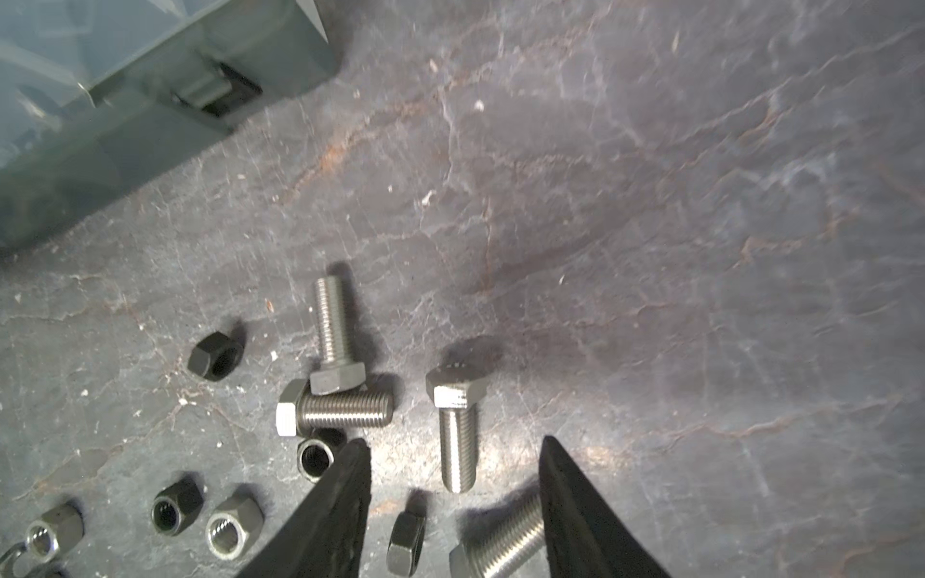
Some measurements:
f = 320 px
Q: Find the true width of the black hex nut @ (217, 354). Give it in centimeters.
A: About 2.2 cm, judging by the image.
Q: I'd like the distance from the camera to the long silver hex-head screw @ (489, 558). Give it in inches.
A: It's roughly 5.4 in from the lens.
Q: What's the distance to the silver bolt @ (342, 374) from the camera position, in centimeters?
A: Somewhere near 14.2 cm.
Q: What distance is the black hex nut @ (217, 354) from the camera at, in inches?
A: Roughly 6.3 in.
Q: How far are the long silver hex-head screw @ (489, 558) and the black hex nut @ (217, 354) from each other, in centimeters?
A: Straight line: 15.4 cm.
